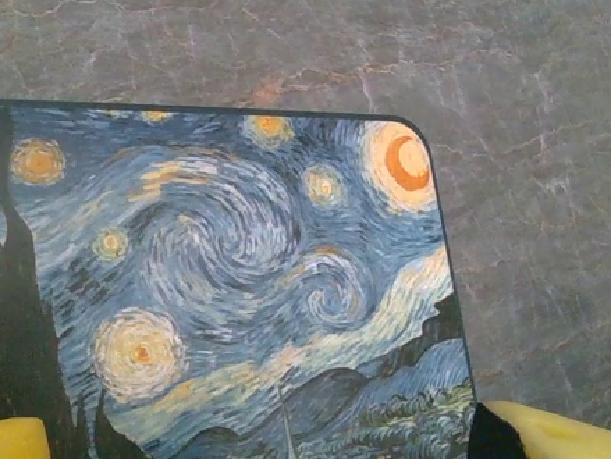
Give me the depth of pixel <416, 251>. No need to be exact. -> 19 cm.
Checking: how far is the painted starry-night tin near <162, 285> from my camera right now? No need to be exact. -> 14 cm.
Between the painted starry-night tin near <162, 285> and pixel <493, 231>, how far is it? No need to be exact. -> 23 cm.
